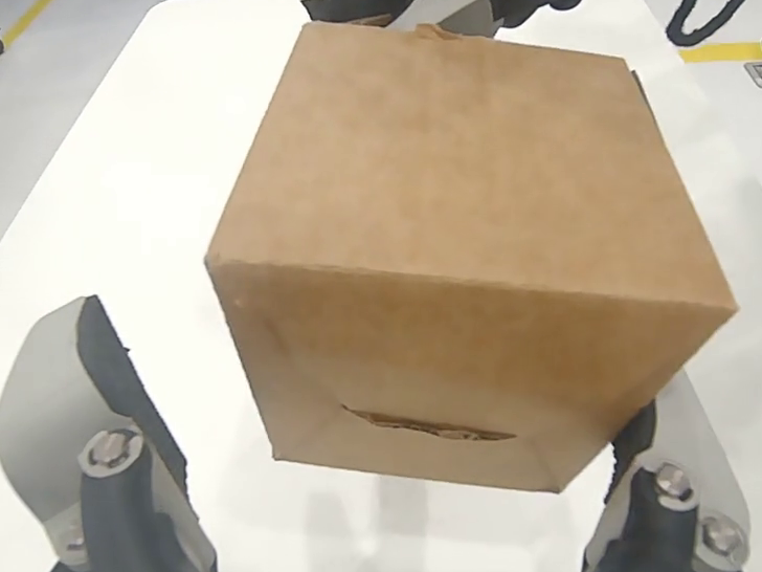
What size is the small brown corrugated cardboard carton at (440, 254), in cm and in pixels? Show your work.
Actual size ~ 7.8 cm
Edge pixels: (218, 225), (730, 294)
Size in the image = sqrt((730 - 218)**2 + (294 - 225)**2) = 517 px
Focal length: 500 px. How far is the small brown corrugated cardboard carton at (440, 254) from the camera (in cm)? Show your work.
Depth = focal length * actual size / size in the image = 500 * 7.8 / 517 = 7.5 cm
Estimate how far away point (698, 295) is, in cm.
7.3
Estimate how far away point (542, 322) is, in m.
0.078
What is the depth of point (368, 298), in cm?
7.8
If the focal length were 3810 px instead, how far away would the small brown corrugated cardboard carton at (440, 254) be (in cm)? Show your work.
Depth = focal length * actual size / size in the image = 3810 * 7.8 / 517 = 57.5 cm
